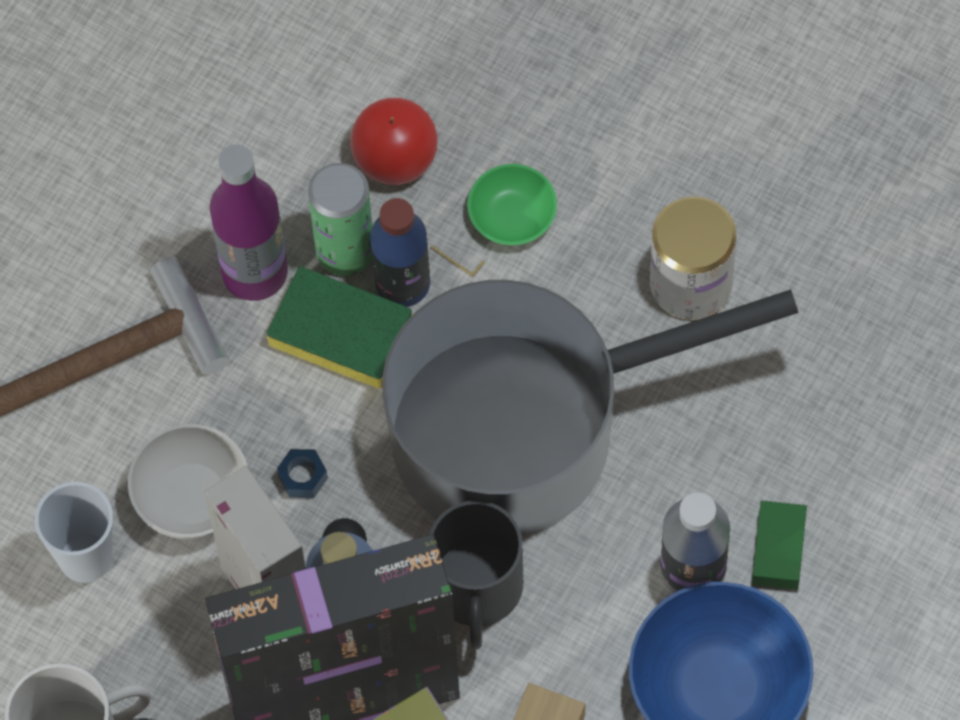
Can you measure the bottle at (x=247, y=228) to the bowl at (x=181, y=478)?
0.24 m

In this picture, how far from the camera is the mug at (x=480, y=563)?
3.70 m

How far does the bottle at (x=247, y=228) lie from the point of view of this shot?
3.67 m

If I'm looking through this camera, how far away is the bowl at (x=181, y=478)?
3.73 m

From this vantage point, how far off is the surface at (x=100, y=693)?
3.57 m

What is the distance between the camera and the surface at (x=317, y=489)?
3.72 m

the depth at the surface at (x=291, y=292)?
3.78 m

